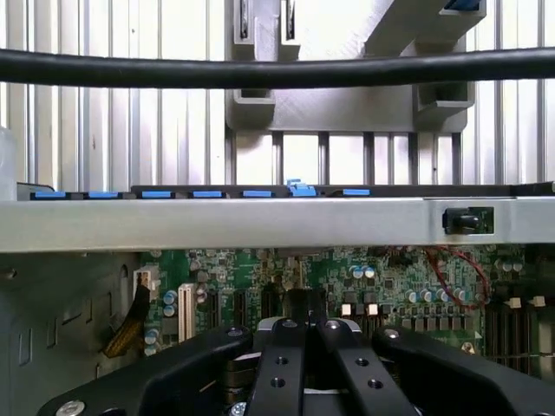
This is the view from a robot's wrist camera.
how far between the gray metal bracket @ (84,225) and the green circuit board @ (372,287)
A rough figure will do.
221 millimetres
